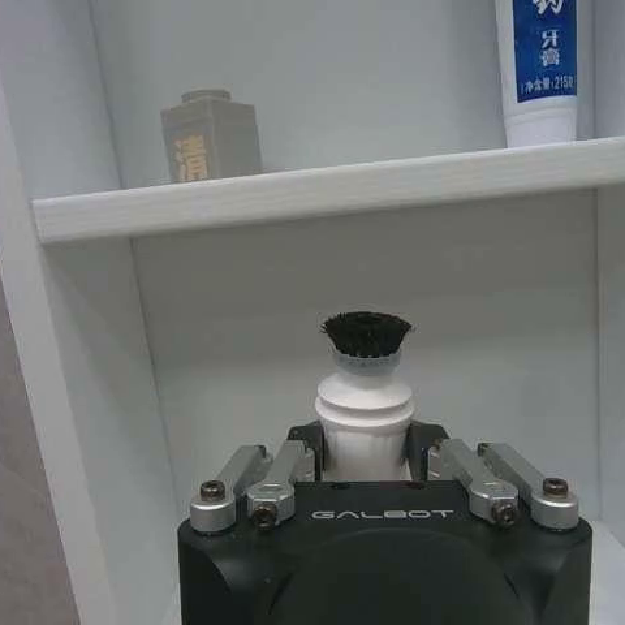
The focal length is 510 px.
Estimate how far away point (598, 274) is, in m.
0.287
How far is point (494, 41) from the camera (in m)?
0.255
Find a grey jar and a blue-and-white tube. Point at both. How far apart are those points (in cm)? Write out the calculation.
Grey jar: at (210, 134), depth ≈ 22.6 cm
Blue-and-white tube: at (542, 67), depth ≈ 22.7 cm
Gap in the image plane ≈ 15.1 cm
Depth gap = 22.7 − 22.6 = 0.1 cm
Distance = √(gap in the image plane² + depth gap²) = √(15.1² + 0.1²) = 15.1 cm
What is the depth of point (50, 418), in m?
0.207
